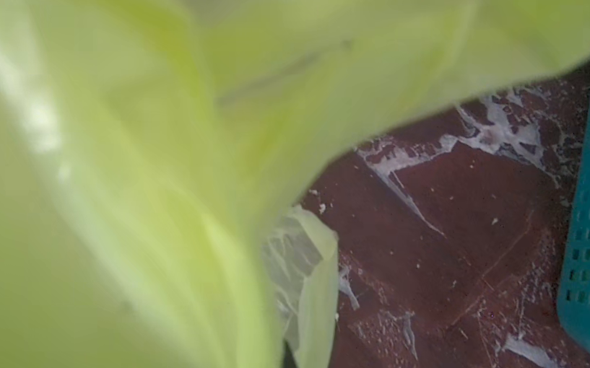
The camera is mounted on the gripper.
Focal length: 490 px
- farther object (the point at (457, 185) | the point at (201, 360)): the point at (457, 185)
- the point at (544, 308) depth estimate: 32.0 centimetres
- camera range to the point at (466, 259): 31.5 centimetres
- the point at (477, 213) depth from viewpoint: 31.7 centimetres
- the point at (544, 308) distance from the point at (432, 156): 10.2 centimetres
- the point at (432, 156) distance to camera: 31.5 centimetres
